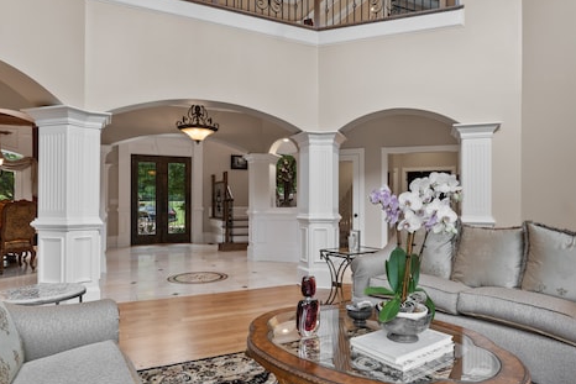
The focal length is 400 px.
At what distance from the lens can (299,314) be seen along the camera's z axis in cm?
196

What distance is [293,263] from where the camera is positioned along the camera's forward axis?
7.43 meters

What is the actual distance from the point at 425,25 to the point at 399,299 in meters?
4.10

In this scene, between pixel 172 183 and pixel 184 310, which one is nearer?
pixel 184 310

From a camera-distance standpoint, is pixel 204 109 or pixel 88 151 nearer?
pixel 88 151

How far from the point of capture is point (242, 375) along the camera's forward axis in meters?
2.68

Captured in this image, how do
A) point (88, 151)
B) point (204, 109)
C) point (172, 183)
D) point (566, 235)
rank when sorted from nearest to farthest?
1. point (566, 235)
2. point (88, 151)
3. point (204, 109)
4. point (172, 183)

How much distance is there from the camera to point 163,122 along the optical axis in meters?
7.38

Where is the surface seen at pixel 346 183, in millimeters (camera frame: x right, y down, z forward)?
(1459, -217, 9938)

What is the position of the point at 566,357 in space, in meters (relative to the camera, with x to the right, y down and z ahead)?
(1.64, 0.97, 2.34)

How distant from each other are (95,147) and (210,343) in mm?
2325

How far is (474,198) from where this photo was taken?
4.64 meters

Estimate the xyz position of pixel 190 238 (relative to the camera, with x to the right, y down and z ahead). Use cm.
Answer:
(-263, 127, 1100)

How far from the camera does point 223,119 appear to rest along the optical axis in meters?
7.81

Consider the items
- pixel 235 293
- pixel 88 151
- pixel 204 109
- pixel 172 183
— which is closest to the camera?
pixel 88 151

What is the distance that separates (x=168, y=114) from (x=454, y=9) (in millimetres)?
4972

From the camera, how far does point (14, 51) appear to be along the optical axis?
335 centimetres

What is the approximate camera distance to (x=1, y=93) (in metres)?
4.73

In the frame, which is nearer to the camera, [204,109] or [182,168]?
[204,109]

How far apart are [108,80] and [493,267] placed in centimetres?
405

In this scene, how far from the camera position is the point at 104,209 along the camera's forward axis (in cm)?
684

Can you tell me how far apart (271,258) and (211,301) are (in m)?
3.11

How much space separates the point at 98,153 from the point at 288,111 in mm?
2306
